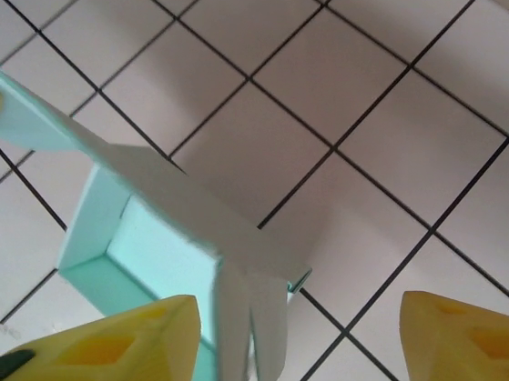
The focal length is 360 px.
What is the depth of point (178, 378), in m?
0.08
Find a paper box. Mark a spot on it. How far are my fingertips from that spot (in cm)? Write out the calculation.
Where the fingertips would meet: pixel (299, 311), depth ≈ 9.3 cm
Paper box: pixel (150, 238), depth ≈ 27.6 cm
Ahead = object depth - fingertip depth = 27.6 - 9.3 = 18.3 cm
Right of the fingertips ≈ -11.0 cm
Down from the fingertips ≈ 1.1 cm
Distance = sqrt(ahead^2 + right^2 + down^2) = sqrt(18.3^2 + (-11.0)^2 + 1.1^2) = 21.4 cm
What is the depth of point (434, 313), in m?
0.08
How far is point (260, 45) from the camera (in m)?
0.33
